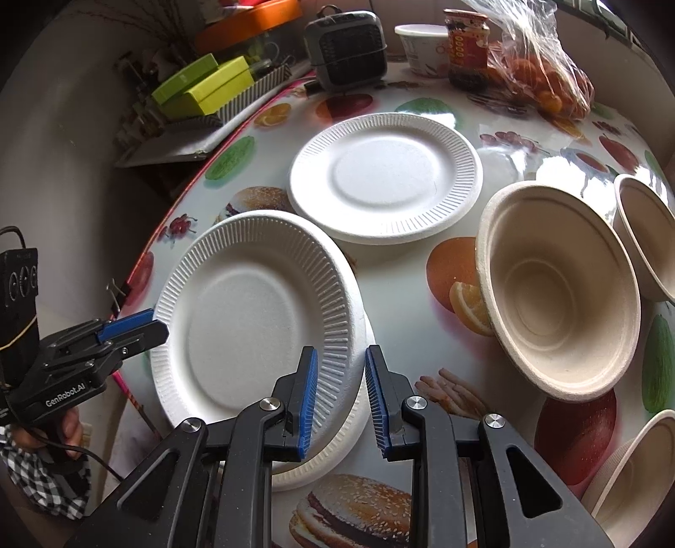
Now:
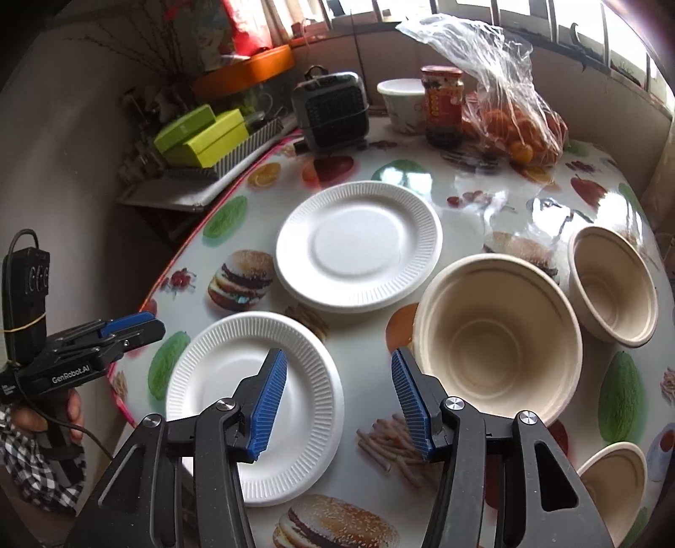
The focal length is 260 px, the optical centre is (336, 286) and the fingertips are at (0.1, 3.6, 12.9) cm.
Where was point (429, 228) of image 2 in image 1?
[466, 159]
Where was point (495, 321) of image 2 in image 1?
[549, 262]
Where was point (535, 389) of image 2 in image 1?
[594, 342]
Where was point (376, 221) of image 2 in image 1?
[405, 152]
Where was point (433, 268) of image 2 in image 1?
[476, 199]
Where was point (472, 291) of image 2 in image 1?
[527, 223]
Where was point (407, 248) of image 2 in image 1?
[444, 179]
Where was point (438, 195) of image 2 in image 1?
[469, 133]
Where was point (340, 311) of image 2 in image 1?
[371, 242]
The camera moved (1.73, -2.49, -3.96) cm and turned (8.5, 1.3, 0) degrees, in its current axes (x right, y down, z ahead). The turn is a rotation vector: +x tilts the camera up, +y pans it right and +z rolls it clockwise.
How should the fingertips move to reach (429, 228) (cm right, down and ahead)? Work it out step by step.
In image 1: (466, 159)
Lens distortion: too large to triangulate
Depth: about 24.6 cm
Right of the camera: about 9.3 cm
Down from the camera: about -5.8 cm
From the fingertips = (right, down, depth) - fingertips = (9.3, -5.8, 24.6) - (0.1, 3.6, 12.9) = (9.2, -9.4, 11.7) cm
Between the fingers? no
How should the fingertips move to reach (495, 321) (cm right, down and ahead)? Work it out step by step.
In image 1: (549, 262)
Lens distortion: too large to triangulate
Depth: about 18.5 cm
Right of the camera: about 13.2 cm
Down from the camera: about 2.8 cm
From the fingertips = (right, down, depth) - fingertips = (13.2, 2.8, 18.5) - (0.1, 3.6, 12.9) = (13.1, -0.8, 5.6) cm
Between the fingers? no
